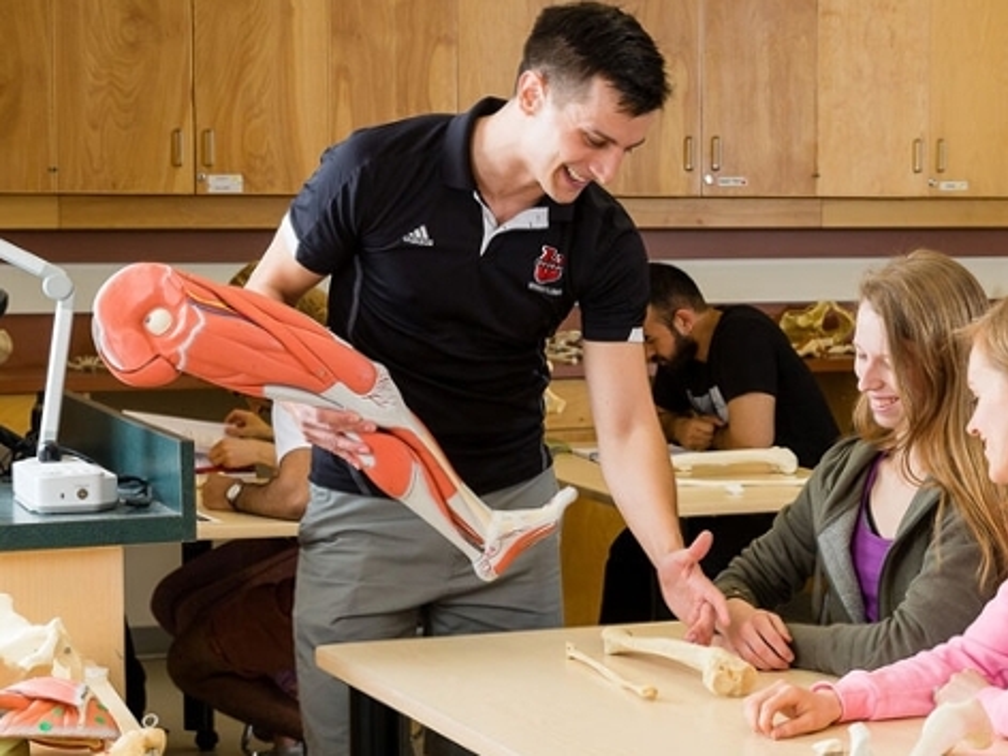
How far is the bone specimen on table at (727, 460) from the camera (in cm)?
501.2
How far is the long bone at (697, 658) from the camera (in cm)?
255.1
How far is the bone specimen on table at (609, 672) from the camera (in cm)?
255.9
